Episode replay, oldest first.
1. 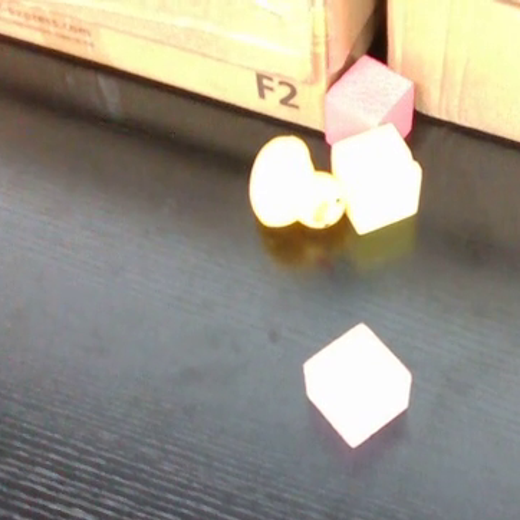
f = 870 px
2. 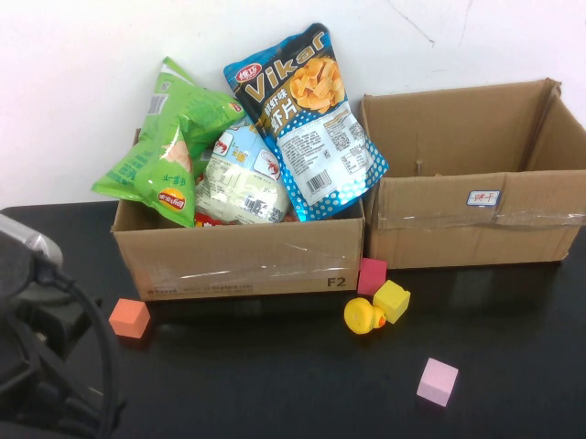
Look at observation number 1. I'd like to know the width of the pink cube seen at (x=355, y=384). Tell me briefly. Approximately 46 mm.
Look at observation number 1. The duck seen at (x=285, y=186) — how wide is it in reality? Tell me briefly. That'd be about 45 mm.
